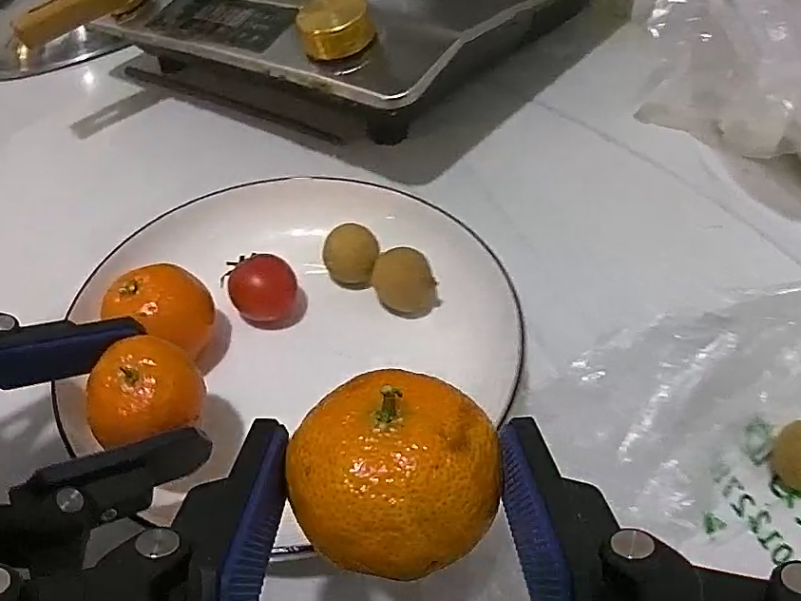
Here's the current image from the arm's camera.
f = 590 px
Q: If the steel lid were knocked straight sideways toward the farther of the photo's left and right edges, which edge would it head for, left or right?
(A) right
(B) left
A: (A)
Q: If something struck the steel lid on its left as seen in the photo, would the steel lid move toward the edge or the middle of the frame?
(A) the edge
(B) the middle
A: (B)
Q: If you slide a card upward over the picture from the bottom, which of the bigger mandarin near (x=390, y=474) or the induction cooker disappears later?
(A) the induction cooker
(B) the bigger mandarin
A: (A)
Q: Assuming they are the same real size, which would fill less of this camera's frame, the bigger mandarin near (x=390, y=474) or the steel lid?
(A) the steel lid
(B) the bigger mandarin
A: (A)
